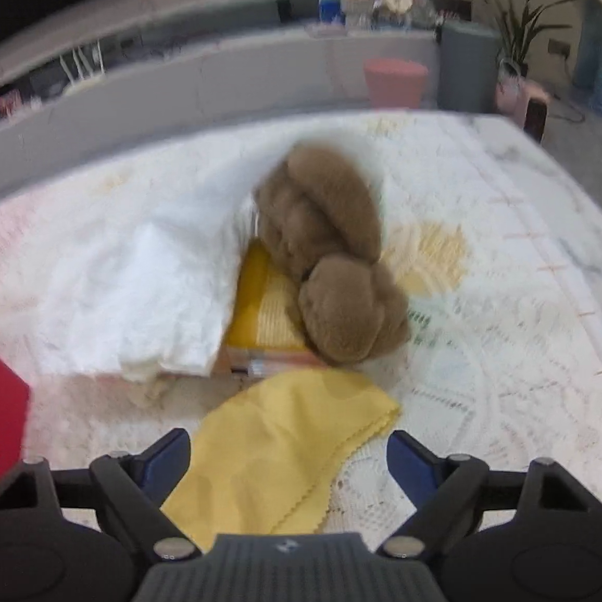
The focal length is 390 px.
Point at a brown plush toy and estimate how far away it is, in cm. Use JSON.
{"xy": [320, 230], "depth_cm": 17.6}
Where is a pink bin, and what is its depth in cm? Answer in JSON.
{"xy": [395, 82], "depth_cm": 103.9}
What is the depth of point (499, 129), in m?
0.40
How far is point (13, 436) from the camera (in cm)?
20.8
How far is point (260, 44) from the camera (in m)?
1.17
